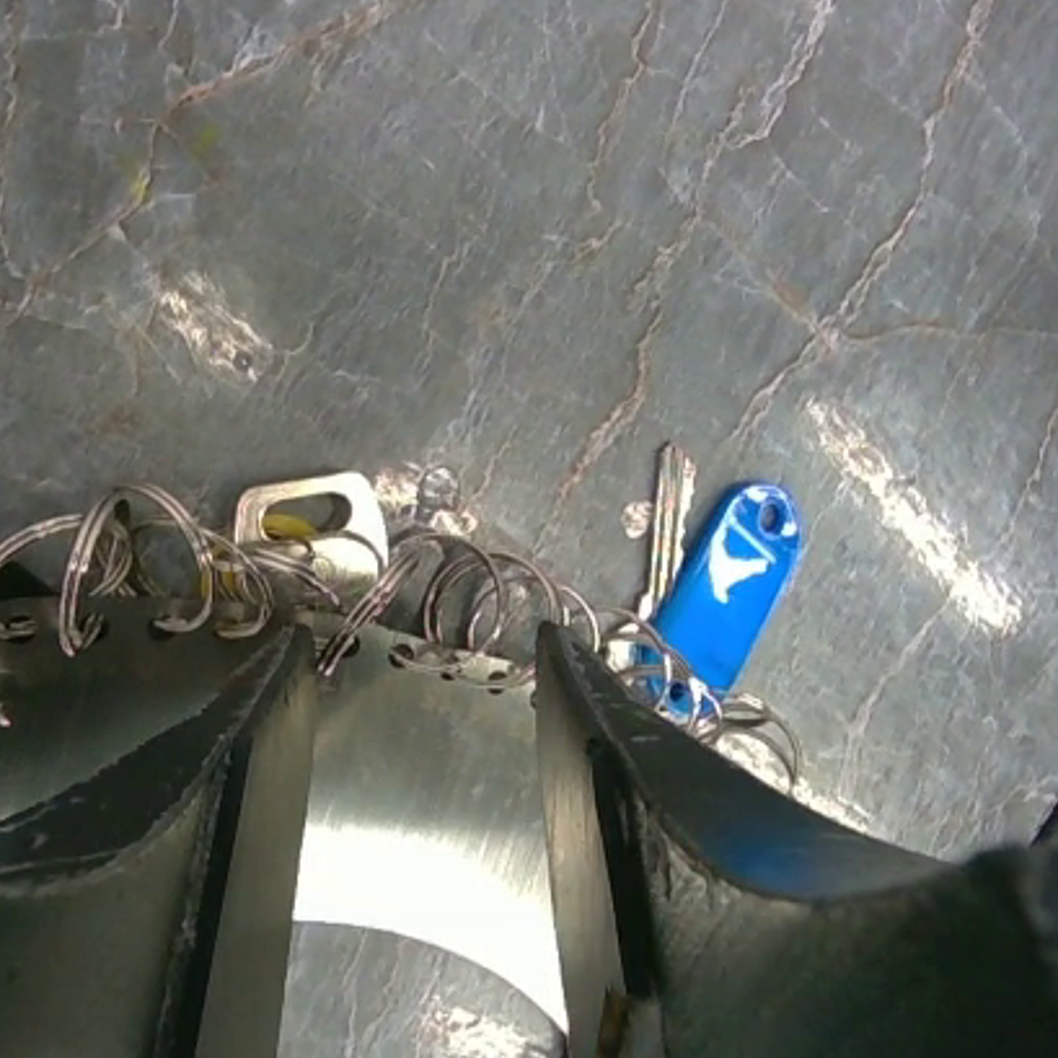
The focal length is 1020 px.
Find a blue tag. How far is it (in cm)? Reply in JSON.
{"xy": [715, 611], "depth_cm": 19.3}
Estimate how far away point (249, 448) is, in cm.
15.4
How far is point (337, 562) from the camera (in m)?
0.159
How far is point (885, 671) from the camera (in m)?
0.219
